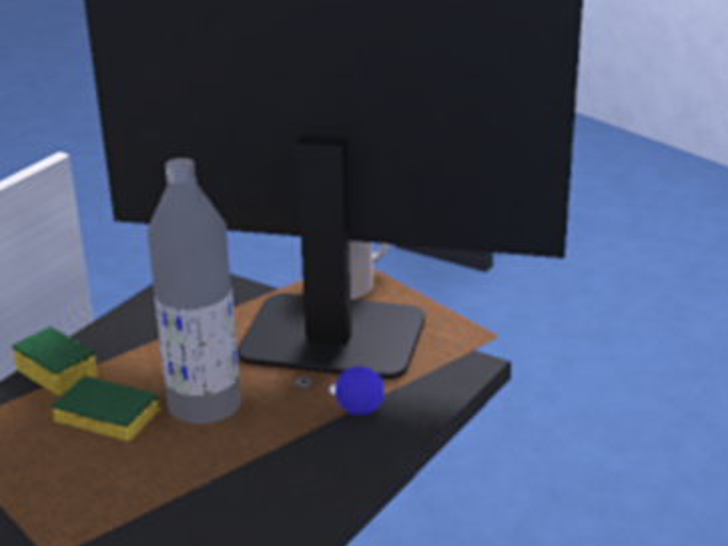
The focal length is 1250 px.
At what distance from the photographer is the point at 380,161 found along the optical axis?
147.9cm

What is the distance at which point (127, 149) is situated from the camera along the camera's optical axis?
154.6 cm

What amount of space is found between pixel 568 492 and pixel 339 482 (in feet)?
4.652

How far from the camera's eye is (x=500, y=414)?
292.9 cm

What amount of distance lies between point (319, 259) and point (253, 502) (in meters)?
0.337

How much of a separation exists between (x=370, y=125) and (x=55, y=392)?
500 mm

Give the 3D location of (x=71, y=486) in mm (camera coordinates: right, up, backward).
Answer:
(-322, -235, -1354)

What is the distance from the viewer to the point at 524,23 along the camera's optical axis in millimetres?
1364

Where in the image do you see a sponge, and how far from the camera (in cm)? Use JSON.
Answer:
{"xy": [105, 408], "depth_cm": 144.1}

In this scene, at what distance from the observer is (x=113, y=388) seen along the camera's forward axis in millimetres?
1477

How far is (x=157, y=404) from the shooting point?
1.470 meters

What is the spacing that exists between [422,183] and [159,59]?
0.343 m

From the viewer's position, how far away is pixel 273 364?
5.096 ft

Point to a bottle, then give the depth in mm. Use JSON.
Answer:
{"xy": [193, 300], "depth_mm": 1375}

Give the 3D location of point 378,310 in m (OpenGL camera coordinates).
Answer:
(0.018, -0.049, -1.656)

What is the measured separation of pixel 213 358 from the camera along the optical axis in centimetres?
141.8

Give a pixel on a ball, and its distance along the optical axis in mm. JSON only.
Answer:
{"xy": [359, 390], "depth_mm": 1430}
